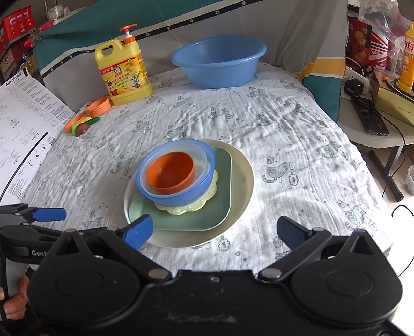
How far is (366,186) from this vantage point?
22.3 centimetres

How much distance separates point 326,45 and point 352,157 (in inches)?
14.09

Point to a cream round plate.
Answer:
[241,181]

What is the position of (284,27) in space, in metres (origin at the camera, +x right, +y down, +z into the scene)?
(0.228, -0.466, 0.468)

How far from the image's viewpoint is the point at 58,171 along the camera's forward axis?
38.4 centimetres

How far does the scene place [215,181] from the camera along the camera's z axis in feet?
0.846

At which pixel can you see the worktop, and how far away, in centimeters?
(285, 134), 32.3 centimeters

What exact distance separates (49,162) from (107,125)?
24.7 centimetres

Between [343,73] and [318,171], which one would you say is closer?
[318,171]

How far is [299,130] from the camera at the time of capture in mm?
323

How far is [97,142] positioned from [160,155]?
290 mm

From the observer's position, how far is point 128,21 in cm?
48.8

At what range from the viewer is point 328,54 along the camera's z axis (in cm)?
38.7

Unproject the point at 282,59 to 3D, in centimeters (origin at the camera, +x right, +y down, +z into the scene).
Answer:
(23.8, -38.7, 56.3)

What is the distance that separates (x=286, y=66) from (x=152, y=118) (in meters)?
0.489

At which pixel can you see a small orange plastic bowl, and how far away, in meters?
[169, 177], 0.250 meters

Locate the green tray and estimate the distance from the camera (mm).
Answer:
(220, 207), 226 mm

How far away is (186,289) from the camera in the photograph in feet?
0.162

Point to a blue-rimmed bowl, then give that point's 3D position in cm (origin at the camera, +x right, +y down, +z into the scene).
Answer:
(183, 199), at (-3.5, 3.3, 21.4)

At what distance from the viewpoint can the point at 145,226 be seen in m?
0.116

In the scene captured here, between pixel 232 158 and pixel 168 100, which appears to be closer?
pixel 232 158

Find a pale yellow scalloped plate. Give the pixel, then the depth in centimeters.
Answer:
(193,207), 23.4 centimeters

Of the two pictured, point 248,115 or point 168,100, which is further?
point 168,100
